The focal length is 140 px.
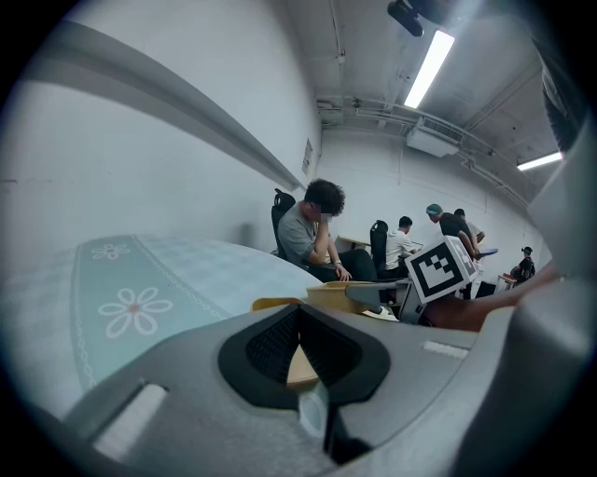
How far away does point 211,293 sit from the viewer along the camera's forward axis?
0.974ft

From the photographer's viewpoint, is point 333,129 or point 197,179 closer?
point 197,179

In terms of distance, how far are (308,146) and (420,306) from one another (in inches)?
105.27

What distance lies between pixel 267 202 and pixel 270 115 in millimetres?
958

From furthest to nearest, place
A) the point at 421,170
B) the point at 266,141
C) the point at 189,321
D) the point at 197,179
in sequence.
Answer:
the point at 421,170
the point at 266,141
the point at 197,179
the point at 189,321

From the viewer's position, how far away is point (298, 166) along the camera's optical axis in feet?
6.632

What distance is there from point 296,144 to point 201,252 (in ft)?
5.971

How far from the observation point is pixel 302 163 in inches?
84.47

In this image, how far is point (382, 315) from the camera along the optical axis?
0.730 metres

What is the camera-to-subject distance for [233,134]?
88.6 centimetres

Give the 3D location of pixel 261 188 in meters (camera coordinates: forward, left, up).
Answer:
(1.505, 0.409, 0.531)

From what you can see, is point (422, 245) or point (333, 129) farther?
point (333, 129)

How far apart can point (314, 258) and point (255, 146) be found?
1087 mm

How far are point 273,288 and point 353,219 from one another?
282.7cm

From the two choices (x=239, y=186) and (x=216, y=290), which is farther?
(x=239, y=186)

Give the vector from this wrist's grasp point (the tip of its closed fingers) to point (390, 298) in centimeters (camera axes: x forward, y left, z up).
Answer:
(7.1, -13.2, -4.2)

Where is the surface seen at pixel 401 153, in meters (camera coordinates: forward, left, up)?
(2.454, -2.302, 1.849)

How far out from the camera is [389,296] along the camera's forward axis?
183 millimetres

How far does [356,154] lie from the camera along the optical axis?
2.756m

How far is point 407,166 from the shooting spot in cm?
245.5

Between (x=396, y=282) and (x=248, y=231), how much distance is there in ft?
4.744

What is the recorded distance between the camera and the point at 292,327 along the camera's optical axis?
0.091m

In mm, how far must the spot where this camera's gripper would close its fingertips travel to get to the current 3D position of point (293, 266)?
492

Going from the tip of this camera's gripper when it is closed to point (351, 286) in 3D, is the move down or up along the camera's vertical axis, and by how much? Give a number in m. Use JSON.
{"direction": "down", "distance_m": 0.036}

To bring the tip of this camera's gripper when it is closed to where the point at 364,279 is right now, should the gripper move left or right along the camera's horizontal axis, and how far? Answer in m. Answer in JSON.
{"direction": "right", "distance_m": 0.474}

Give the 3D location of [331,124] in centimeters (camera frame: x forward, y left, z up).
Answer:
(270.2, -76.9, 258.1)

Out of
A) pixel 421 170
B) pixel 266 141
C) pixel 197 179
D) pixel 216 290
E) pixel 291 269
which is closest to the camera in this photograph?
pixel 216 290
